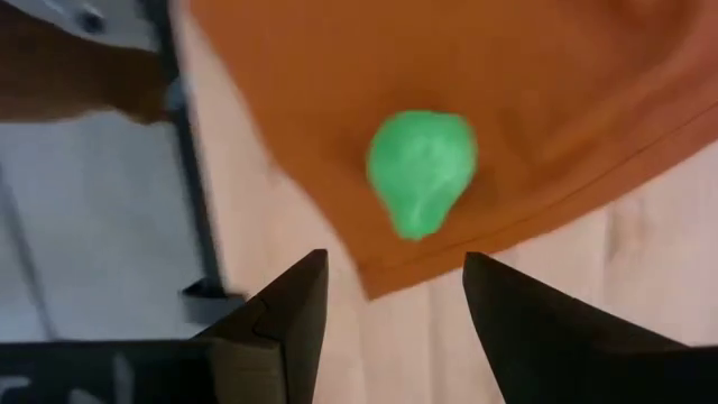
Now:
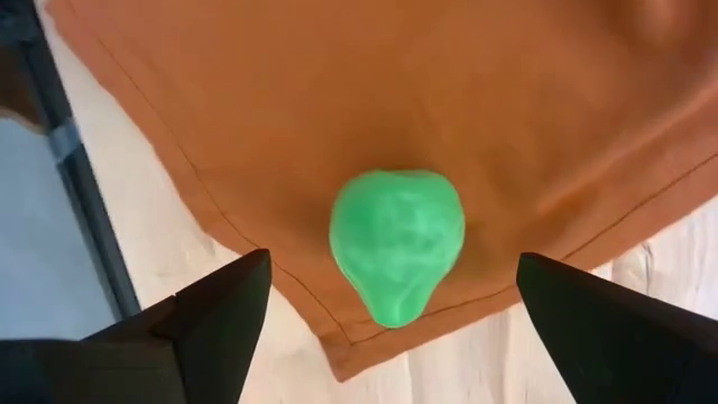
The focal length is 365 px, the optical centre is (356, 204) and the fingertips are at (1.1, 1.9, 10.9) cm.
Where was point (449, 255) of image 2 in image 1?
[462, 177]
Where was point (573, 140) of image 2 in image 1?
[574, 98]
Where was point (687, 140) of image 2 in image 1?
[673, 102]
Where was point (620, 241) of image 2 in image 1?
[617, 186]
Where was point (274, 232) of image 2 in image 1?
[325, 165]
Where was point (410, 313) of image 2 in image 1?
[428, 223]
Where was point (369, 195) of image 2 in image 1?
[401, 125]
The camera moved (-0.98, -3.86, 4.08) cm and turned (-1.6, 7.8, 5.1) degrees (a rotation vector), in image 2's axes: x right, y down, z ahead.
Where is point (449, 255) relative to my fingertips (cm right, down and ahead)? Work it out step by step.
Same point in image 1: (462, 177)
Lens distortion: small
With the camera's turn undone = (462, 177) rotated by (1.6, -7.8, -5.1) degrees = (407, 161)
Parallax in y = 161 - 255 = -94 px
Pixels from centre = 161 - 204 = -43 px
Depth = (focal length * move down - pixels from centre * move ahead) / parallax = (365 * (-3.86) - (-43) * 4.08) / (-94) = (-1408.9 - (-175.44)) / (-94) = -1233.46 / (-94) = 13.1 cm
Right of the camera = (x - centre x) * depth / focal length = (449 - 356) * 13.1 / 365 = 3.3 cm
Down from the camera = (y - centre y) * depth / focal length = (255 - 204) * 13.1 / 365 = 1.8 cm
From the fingertips = (right, down, depth) - fingertips = (3.3, 1.8, 13.1) - (1.1, 1.9, 10.9) = (2.2, -0.1, 2.2) cm
Between the fingers? no
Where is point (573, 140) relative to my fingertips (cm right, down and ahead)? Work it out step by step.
Same point in image 1: (574, 98)
Lens distortion: small
With the camera's turn undone = (574, 98) rotated by (1.6, -7.8, -5.1) degrees = (503, 78)
Parallax in x = 503 - 573 = -70 px
Pixels from centre = 503 - 356 = 147 px
Depth = (focal length * move right - pixels from centre * move ahead) / parallax = (365 * (-0.98) - 147 * 4.08) / (-70) = (-357.7 - 599.76) / (-70) = -957.46 / (-70) = 13.7 cm
Right of the camera = (x - centre x) * depth / focal length = (573 - 356) * 13.7 / 365 = 8.1 cm
Down from the camera = (y - centre y) * depth / focal length = (140 - 204) * 13.7 / 365 = -2.4 cm
From the fingertips = (right, down, depth) - fingertips = (8.1, -2.4, 13.7) - (1.1, 1.9, 10.9) = (7.0, -4.3, 2.8) cm
Between the fingers? no
